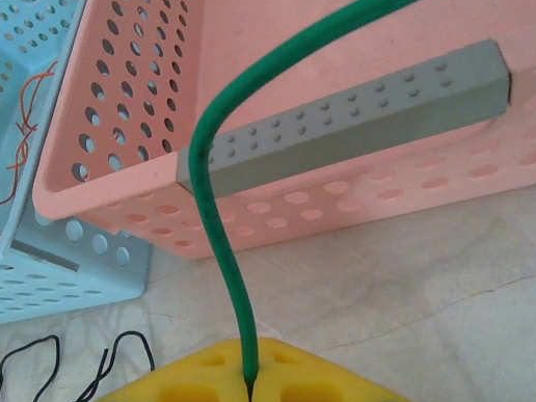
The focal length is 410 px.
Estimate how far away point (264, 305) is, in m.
0.174
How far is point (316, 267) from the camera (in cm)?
17.1
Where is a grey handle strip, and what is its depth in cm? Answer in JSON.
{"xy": [450, 91], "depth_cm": 8.4}
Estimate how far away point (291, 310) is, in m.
0.168
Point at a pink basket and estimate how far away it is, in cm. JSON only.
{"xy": [172, 26], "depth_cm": 25.4}
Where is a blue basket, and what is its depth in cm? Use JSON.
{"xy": [44, 267], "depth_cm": 15.8}
